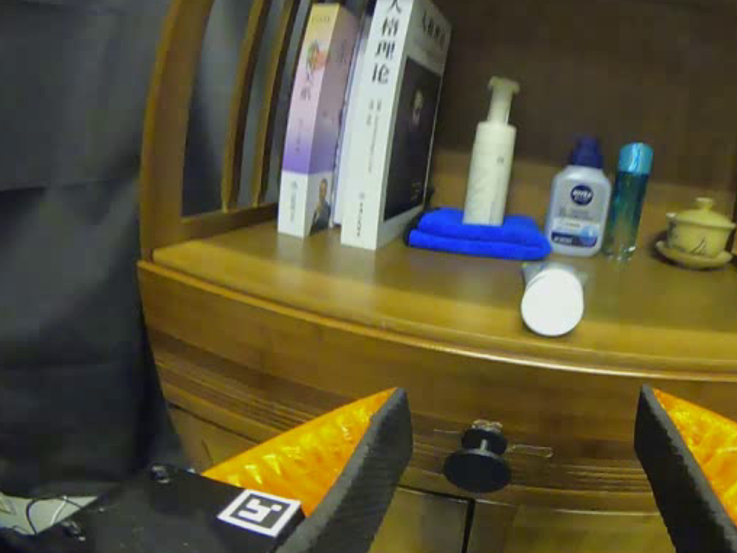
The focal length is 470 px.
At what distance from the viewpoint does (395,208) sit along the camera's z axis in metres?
0.455

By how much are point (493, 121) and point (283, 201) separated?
23.7cm

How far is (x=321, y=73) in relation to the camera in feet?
1.273

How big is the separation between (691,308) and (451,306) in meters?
0.190

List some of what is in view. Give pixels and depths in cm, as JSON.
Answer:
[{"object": "countertop", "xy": [411, 292], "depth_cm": 33.1}, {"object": "wooden cabinet", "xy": [208, 350], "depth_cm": 32.5}, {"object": "blue cloth", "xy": [476, 234], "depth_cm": 43.3}, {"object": "white cylinder", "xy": [552, 301], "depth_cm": 25.8}]

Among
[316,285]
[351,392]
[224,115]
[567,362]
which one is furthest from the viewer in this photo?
[224,115]

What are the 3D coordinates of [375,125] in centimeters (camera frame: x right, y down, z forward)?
(0.0, -14.5, 38.9)

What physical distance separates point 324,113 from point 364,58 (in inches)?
2.65

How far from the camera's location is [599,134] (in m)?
0.505

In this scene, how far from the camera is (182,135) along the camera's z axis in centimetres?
33.7

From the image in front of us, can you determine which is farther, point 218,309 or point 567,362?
point 218,309

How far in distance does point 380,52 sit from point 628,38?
1.116ft

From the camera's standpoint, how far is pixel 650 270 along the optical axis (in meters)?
0.412

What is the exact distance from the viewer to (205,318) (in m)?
0.316

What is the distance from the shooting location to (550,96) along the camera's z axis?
51.3 cm

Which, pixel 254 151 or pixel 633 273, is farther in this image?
pixel 254 151

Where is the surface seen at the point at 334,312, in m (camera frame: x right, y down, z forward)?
(-0.022, 0.025, 0.293)

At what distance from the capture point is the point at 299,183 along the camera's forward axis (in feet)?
1.390
